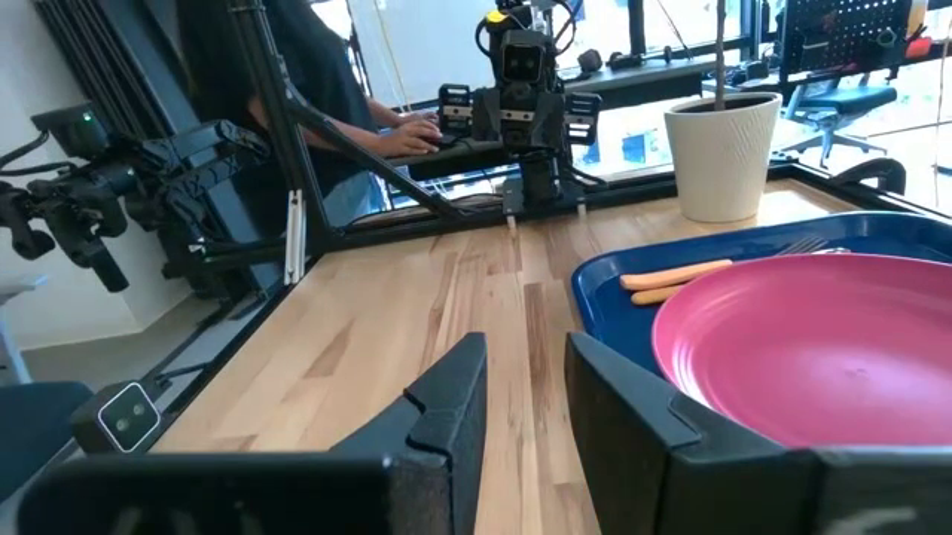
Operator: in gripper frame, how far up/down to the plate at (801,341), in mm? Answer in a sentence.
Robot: In the gripper's frame, the vertical correction needed to align with the plate at (801,341) is 118 mm down.
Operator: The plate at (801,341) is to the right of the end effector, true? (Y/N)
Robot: Y
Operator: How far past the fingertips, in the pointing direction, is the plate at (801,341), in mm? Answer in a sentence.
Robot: The along-axis distance from the fingertips to the plate at (801,341) works out to 215 mm.
